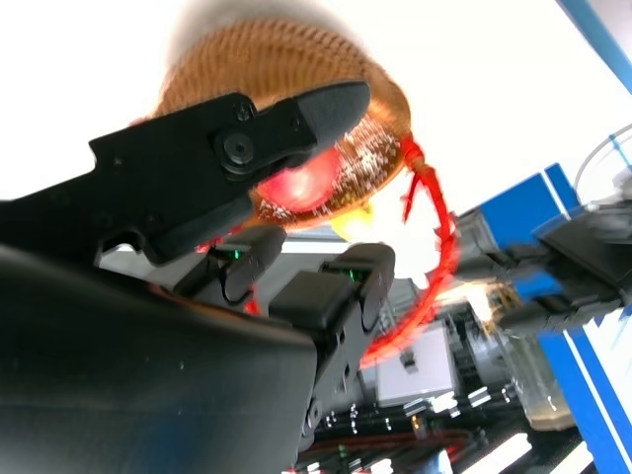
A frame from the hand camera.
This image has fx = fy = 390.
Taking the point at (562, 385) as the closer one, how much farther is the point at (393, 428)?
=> about 3948 mm
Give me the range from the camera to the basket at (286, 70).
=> about 207 mm
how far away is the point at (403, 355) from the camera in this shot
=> about 1650 mm
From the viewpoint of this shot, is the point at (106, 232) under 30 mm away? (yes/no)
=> no
